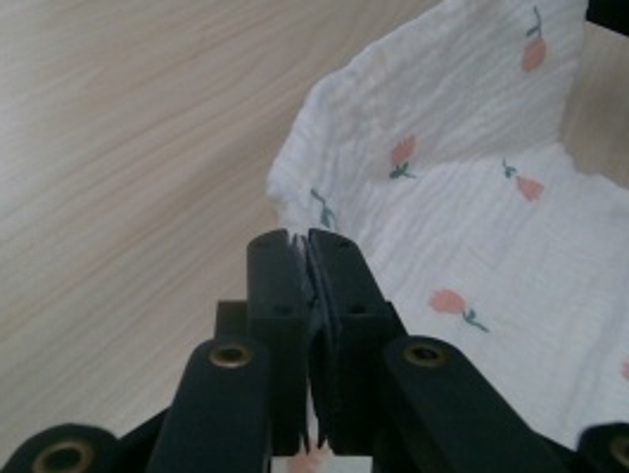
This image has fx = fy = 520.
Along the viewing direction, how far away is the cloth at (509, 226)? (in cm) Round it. I'd estimate 27 cm.
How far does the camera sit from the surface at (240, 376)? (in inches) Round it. The camera is 3 in from the surface at (240, 376).
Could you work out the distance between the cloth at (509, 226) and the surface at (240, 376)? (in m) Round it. My estimate is 0.23 m.
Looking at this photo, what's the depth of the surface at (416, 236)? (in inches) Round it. It's 10 in away.
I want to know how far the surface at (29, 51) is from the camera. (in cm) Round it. I'd say 29 cm.
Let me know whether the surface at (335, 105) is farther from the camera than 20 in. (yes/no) no
